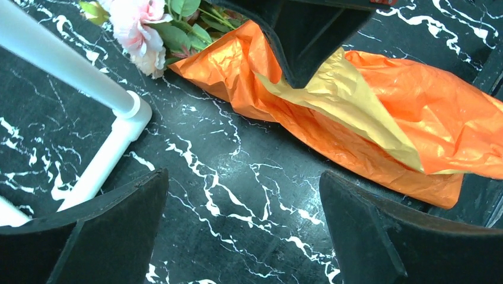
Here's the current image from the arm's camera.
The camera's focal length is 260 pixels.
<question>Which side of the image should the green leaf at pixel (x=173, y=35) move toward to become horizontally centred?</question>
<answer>right</answer>
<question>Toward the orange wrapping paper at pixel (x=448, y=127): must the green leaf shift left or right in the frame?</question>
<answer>right</answer>
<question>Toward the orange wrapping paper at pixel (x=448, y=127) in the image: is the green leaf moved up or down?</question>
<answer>down</answer>
